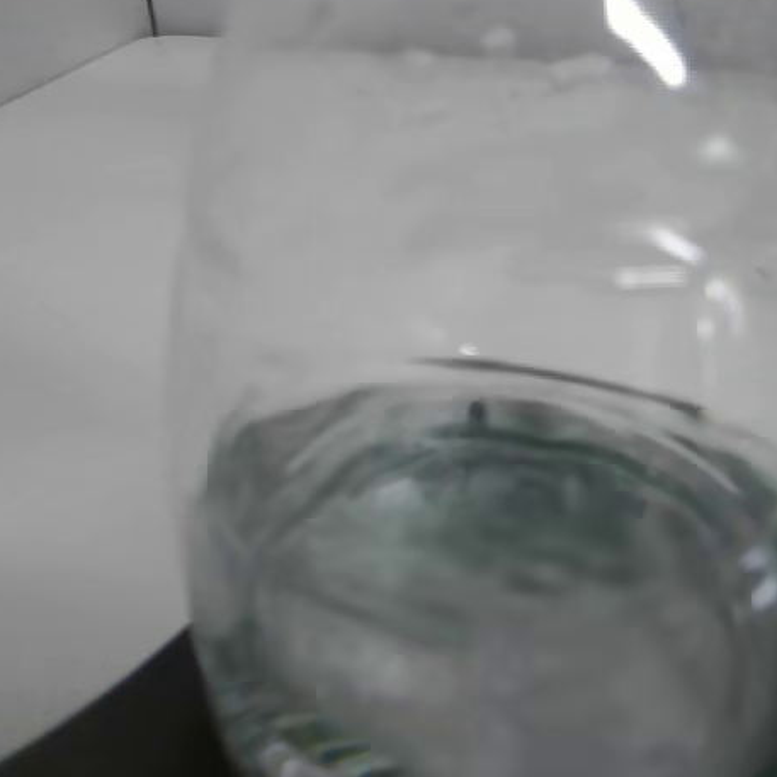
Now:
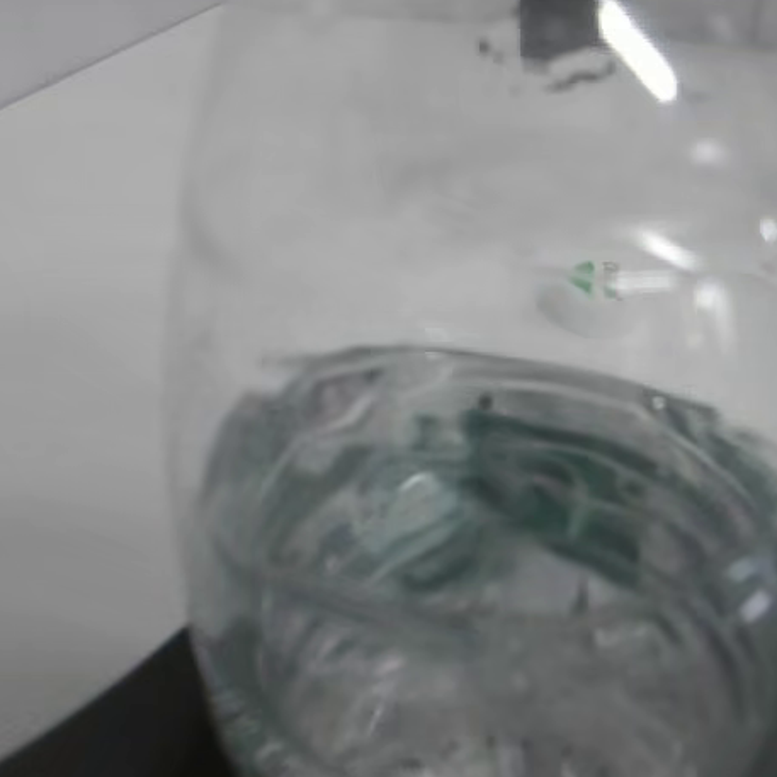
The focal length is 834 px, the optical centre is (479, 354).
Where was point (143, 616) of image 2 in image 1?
[43, 673]
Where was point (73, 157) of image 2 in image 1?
out of view
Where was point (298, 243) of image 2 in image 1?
[211, 281]
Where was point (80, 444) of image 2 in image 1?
out of view
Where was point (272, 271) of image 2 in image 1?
[184, 310]
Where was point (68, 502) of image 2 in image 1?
out of view
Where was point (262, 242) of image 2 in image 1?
[174, 281]
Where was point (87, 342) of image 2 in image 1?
out of view
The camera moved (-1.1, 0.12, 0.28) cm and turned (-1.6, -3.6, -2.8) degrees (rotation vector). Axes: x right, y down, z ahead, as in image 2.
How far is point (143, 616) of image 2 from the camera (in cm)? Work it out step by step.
In image 1: (43, 673)
Lens distortion: small
Without the rotation = (43, 673) rotated by (1.6, 3.6, 2.8) degrees = (98, 618)
Shift in x = 98 - 143 = -45 px
Pixels from centre = 98 - 479 = -381 px
Depth = (focal length · move right - pixels from centre · move ahead) / shift = (834 · (-1.1) - (-381) · 0.28) / (-45) = (-917.4 - (-106.68)) / (-45) = -810.72 / (-45) = 18.0 cm
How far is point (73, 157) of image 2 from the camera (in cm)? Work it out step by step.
In image 1: out of view, so can't triangulate
Depth by eye ≈ 39.0 cm
